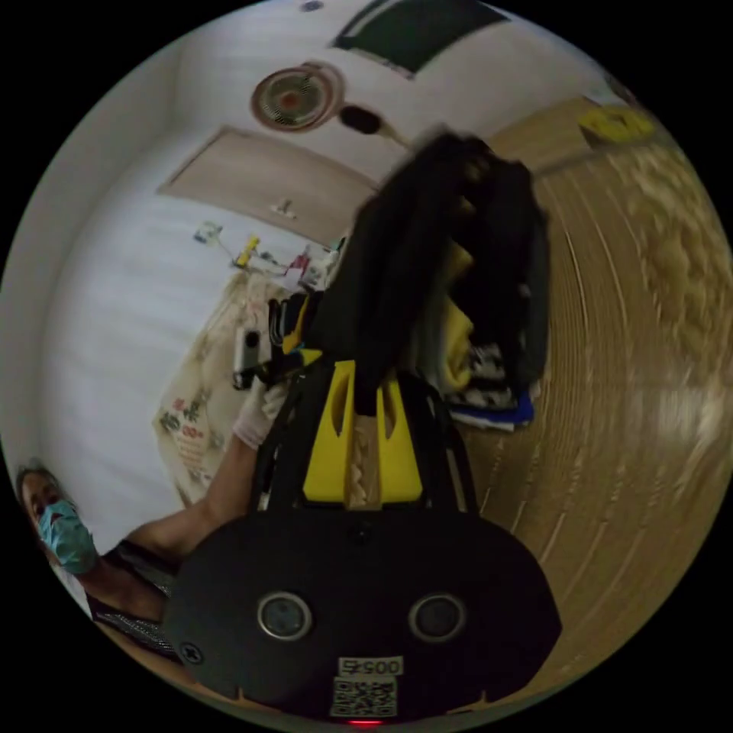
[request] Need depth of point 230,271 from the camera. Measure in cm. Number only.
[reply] 124.6
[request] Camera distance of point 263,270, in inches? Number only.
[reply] 53.2
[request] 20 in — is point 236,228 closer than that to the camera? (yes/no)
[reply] no
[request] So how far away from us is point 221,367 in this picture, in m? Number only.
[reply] 1.143
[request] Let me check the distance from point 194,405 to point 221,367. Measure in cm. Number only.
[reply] 30.2
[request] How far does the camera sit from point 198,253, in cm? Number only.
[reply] 112.4
